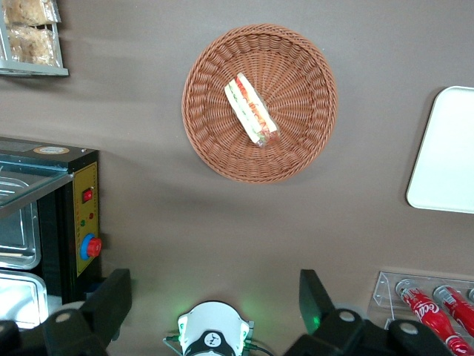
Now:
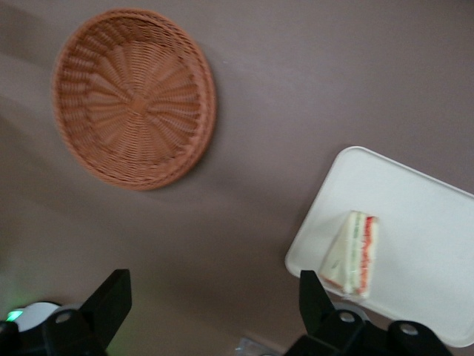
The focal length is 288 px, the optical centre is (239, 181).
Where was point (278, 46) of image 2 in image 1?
[369, 21]
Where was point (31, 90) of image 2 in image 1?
[148, 126]
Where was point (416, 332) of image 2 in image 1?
on the gripper
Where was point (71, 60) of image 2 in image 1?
[194, 87]
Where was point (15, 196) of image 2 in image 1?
[154, 223]
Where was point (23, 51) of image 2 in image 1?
[133, 93]
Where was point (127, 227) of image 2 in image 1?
[264, 216]
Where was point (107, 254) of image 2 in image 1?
[250, 244]
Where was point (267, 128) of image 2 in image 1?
[371, 95]
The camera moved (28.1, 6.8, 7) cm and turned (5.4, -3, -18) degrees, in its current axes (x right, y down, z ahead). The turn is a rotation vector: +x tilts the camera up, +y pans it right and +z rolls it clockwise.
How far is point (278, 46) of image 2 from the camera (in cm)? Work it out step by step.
Same point in image 1: (369, 21)
Lens distortion: small
With the camera's turn undone = (369, 21) rotated by (-5.4, 3, 18) degrees = (421, 99)
Parallax in x = 421 - 278 = 143 px
Pixels from centre = 421 - 239 = 182 px
Depth = (focal length · move right - pixels from centre · move ahead) / parallax = (288 · 28.1 - 182 · 7) / 143 = (8092.8 - 1274) / 143 = 6818.8 / 143 = 47.7 cm
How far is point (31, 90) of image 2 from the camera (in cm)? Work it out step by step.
Same point in image 1: (148, 126)
Lens distortion: small
With the camera's turn undone = (148, 126) rotated by (-5.4, 3, 18) degrees = (182, 132)
Parallax in x = 182 - 31 = 151 px
Pixels from centre = 182 - 239 = -57 px
Depth = (focal length · move right - pixels from centre · move ahead) / parallax = (288 · 28.1 - (-57) · 7) / 151 = (8092.8 - (-399)) / 151 = 8491.8 / 151 = 56.2 cm
